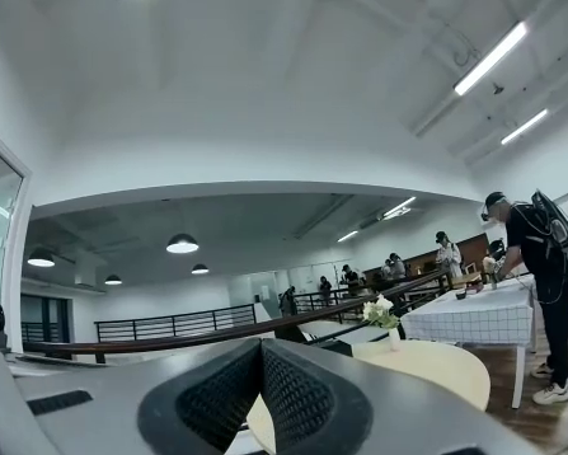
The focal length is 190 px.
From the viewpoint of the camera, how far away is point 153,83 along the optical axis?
161.9 cm

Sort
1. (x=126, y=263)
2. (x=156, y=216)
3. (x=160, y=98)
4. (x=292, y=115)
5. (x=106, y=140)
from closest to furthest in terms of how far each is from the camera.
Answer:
(x=106, y=140), (x=160, y=98), (x=292, y=115), (x=156, y=216), (x=126, y=263)

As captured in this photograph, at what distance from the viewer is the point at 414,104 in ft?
8.930

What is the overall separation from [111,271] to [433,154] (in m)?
8.996

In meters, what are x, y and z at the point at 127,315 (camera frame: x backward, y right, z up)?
(-4.596, -4.982, -2.743)

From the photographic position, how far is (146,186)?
4.186 ft

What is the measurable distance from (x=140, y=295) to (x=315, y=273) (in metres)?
5.951

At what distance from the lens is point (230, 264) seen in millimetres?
5959

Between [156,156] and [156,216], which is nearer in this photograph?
[156,156]

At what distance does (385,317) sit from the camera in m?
0.920

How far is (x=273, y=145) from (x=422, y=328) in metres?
2.121

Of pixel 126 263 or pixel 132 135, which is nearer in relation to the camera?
pixel 132 135

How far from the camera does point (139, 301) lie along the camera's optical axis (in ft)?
15.894

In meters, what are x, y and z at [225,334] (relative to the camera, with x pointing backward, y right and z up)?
(-1.141, -0.390, -0.726)

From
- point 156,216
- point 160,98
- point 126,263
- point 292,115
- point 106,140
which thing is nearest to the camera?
point 106,140

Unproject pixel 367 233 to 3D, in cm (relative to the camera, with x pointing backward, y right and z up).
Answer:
(-693.8, 312.1, -17.4)

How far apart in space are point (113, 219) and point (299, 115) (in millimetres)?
4373

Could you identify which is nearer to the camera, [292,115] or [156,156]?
[156,156]

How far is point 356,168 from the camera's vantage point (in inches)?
84.98

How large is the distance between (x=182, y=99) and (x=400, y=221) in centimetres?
664.0

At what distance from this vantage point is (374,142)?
256.6cm

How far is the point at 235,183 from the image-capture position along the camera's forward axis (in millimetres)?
1576

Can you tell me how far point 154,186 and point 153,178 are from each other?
3.12 inches
